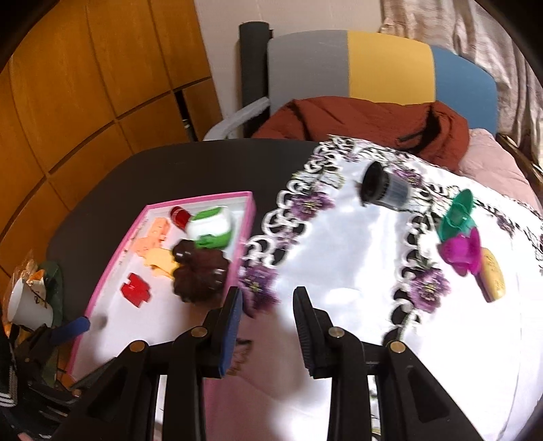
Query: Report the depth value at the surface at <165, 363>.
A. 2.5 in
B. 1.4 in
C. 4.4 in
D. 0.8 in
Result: A
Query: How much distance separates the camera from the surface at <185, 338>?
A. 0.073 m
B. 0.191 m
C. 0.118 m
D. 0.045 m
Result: A
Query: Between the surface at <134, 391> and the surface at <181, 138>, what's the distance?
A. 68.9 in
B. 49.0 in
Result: B
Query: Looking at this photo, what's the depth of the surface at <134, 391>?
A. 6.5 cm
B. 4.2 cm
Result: B
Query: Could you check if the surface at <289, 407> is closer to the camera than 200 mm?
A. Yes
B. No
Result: A
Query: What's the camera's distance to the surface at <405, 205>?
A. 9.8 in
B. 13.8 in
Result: A
